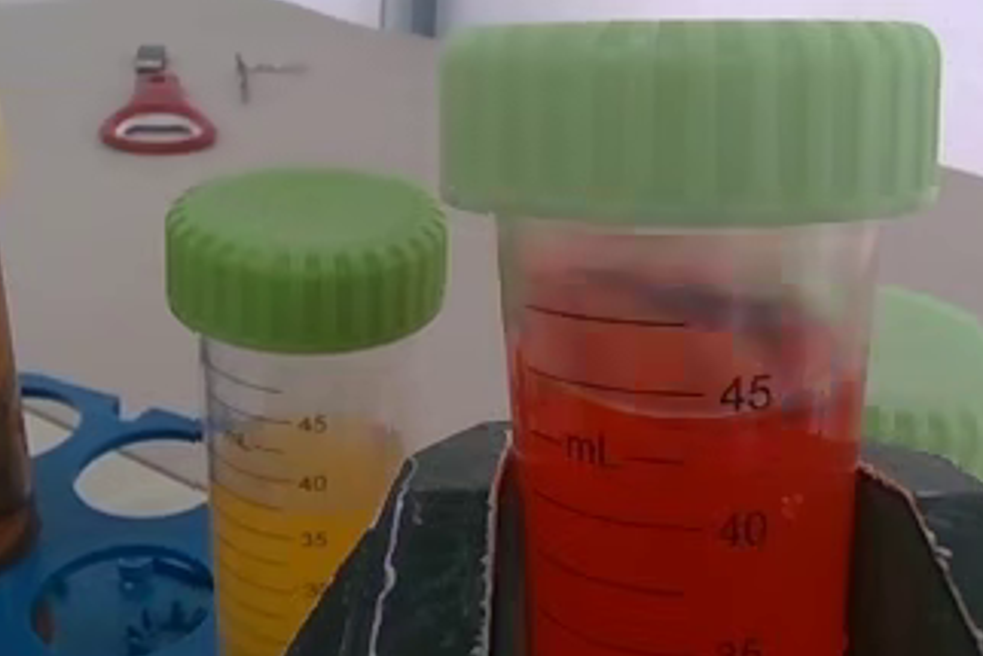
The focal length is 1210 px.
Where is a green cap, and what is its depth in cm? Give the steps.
Location: (575, 120)
Edges: (444, 123), (935, 123)
Span in the image = 935 - 444 = 491 px
Actual span: about 3.1 cm
Distance from the camera = focal length * actual span / span in the image = 1210 * 3.1 / 491 = 7.6 cm
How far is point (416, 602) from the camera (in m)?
0.069
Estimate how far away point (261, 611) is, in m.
0.161
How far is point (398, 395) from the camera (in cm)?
15.6
